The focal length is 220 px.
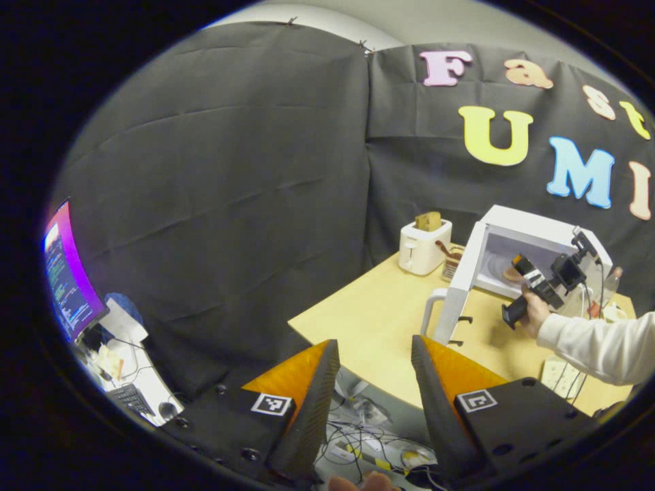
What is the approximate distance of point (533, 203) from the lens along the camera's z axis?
2.095 feet

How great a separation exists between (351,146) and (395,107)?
1.226 feet

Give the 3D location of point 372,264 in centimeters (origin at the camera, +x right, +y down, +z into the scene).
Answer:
(27.3, 13.2, 131.7)

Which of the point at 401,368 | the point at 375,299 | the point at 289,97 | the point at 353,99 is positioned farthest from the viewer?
the point at 353,99

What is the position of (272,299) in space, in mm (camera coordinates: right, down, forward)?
(-260, 277, 954)

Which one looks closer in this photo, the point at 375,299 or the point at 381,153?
the point at 375,299

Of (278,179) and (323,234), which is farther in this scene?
(323,234)

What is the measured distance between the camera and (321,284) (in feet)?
3.673

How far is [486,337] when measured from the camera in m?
0.398

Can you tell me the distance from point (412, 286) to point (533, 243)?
420mm

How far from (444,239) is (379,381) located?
0.608 metres

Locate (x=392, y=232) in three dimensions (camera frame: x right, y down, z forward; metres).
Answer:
(0.356, -0.080, 1.159)

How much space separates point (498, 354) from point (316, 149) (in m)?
1.084

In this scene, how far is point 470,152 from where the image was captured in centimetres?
76.2

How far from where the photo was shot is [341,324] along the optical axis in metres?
0.557

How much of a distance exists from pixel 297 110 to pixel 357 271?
1.018m

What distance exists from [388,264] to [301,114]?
2.745 feet

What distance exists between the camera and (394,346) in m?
0.458

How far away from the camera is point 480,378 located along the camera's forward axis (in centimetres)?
6.7

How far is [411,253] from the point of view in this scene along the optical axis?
2.319ft

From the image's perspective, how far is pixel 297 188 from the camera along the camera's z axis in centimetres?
91.0

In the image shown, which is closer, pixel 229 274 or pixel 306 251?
pixel 229 274

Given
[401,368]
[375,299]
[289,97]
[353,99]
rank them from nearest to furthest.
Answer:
[401,368] < [375,299] < [289,97] < [353,99]
